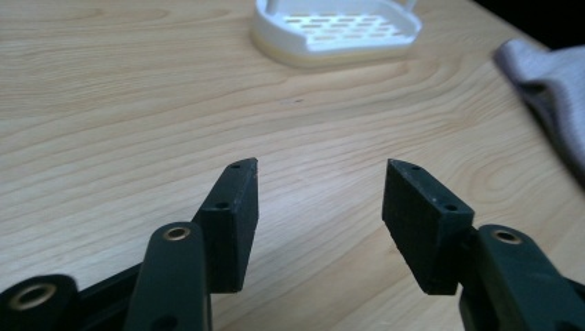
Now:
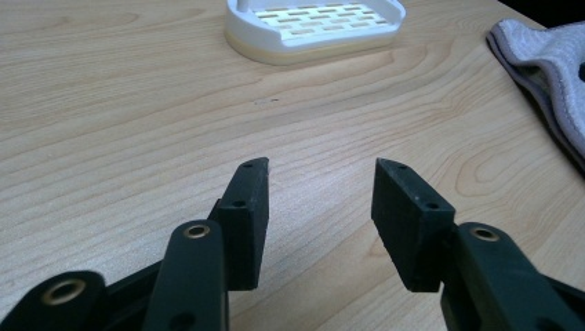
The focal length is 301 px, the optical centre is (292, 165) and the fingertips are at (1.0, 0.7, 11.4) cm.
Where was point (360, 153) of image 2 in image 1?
[380, 156]
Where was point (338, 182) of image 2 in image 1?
[360, 182]
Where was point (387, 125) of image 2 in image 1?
[403, 132]
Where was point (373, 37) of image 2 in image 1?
[389, 48]
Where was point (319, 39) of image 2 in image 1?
[341, 46]
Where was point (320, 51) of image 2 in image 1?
[341, 58]
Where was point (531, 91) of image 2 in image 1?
[537, 108]
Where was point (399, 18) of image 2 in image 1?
[414, 31]
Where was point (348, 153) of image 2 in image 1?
[368, 156]
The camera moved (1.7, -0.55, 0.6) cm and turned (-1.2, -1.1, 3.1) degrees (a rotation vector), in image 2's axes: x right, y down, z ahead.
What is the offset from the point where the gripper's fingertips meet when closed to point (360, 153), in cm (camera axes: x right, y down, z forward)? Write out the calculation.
In image 1: (380, 156)
Lens distortion: small
Corrected for the turn = (380, 156) rotated by (1.2, 1.1, -3.1) degrees = (386, 145)
Shift in x = 386 - 360 = 26 px
Pixels from centre = 386 - 292 = 94 px
Depth = (focal length * move right - pixels from centre * move ahead) / shift = (301 * 1.7 - 94 * 0.6) / 26 = (511.7 - 56.4) / 26 = 455.3 / 26 = 17.5 cm
Right of the camera = (x - centre x) * depth / focal length = (360 - 292) * 17.5 / 301 = 4.0 cm
Down from the camera = (y - centre y) * depth / focal length = (153 - 165) * 17.5 / 301 = -0.7 cm
From the fingertips = (right, down, depth) - fingertips = (4.0, -0.7, 17.5) - (1.0, 0.7, 11.4) = (3.0, -1.4, 6.1) cm
If I closed now, would that point be between the fingertips? no
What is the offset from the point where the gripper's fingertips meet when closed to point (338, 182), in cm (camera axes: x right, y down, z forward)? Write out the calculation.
In image 1: (360, 182)
Lens distortion: small
Corrected for the turn = (360, 182) rotated by (1.2, 1.1, -3.1) degrees = (367, 172)
Shift in x = 367 - 338 = 29 px
Pixels from centre = 367 - 292 = 75 px
Depth = (focal length * move right - pixels from centre * move ahead) / shift = (301 * 1.7 - 75 * 0.6) / 29 = (511.7 - 45) / 29 = 466.7 / 29 = 16.1 cm
Right of the camera = (x - centre x) * depth / focal length = (338 - 292) * 16.1 / 301 = 2.5 cm
Down from the camera = (y - centre y) * depth / focal length = (182 - 165) * 16.1 / 301 = 0.9 cm
From the fingertips = (right, down, depth) - fingertips = (2.5, 0.9, 16.1) - (1.0, 0.7, 11.4) = (1.5, 0.2, 4.7) cm
If I closed now, would that point be between the fingertips? no
